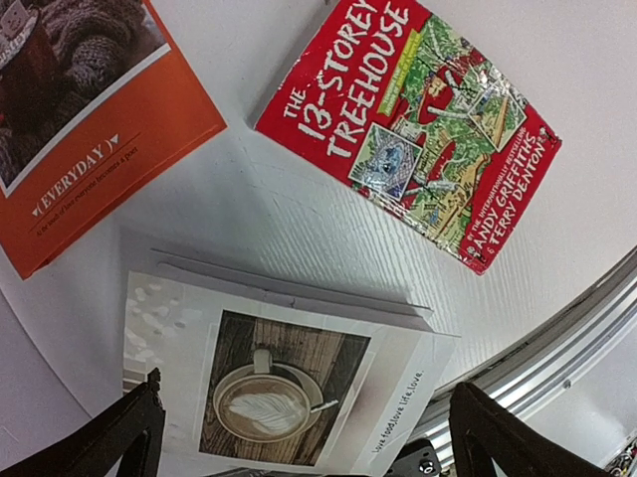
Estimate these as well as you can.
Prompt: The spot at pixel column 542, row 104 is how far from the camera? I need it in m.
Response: 0.226 meters

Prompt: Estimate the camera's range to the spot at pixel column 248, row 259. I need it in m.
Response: 0.229 meters

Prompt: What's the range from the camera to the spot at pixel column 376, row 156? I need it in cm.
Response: 20.5 centimeters

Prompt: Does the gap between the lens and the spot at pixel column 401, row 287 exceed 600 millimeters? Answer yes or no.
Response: No

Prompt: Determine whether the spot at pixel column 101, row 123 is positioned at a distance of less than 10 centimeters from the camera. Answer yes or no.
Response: No

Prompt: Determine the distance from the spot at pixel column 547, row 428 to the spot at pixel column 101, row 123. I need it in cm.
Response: 57.8 centimeters

